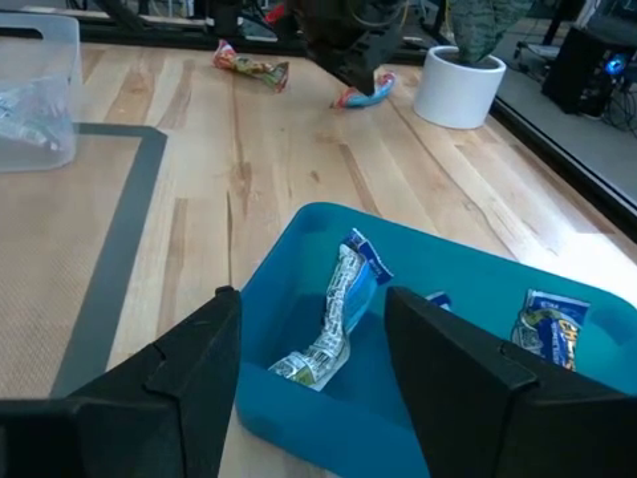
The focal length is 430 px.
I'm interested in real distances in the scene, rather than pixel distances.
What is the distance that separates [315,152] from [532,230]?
0.22m

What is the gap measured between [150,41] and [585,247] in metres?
0.64

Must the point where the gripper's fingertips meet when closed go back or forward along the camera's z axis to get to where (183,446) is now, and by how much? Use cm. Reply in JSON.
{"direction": "back", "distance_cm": 5.0}

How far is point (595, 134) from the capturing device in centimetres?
300.7

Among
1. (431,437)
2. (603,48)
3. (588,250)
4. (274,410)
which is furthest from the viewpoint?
(603,48)

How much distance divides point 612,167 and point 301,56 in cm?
258.3

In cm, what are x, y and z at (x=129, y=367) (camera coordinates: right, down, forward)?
(-2.9, 2.0, 6.4)

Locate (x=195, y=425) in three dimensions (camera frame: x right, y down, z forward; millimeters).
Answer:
(-19, 29, 65)

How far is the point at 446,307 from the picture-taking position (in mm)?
260

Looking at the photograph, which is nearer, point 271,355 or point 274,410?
point 274,410

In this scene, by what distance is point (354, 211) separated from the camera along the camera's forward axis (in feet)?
0.82

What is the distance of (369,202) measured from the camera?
0.40m

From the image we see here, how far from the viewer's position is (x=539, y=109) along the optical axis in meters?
3.27

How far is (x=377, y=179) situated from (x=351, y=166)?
3.2 centimetres

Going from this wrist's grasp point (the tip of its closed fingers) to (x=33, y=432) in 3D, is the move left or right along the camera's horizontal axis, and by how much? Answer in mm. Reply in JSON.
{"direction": "left", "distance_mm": 24}

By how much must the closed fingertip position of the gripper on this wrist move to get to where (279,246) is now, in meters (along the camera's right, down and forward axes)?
(-0.022, -0.014, 0.121)

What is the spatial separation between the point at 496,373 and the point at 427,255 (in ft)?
0.62

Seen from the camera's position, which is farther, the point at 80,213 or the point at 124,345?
the point at 80,213

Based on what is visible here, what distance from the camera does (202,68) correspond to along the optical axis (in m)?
0.60

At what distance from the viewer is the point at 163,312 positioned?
0.26 metres

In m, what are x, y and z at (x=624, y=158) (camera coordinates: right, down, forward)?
(1.838, -0.485, 2.755)

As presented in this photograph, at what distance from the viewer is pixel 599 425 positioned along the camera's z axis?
0.05 metres

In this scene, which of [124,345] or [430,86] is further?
[430,86]

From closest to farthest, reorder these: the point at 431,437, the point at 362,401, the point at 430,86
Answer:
the point at 431,437
the point at 362,401
the point at 430,86

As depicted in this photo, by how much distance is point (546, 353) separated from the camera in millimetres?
220

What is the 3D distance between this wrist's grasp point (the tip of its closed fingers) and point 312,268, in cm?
16.9

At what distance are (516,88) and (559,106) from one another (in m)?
0.38
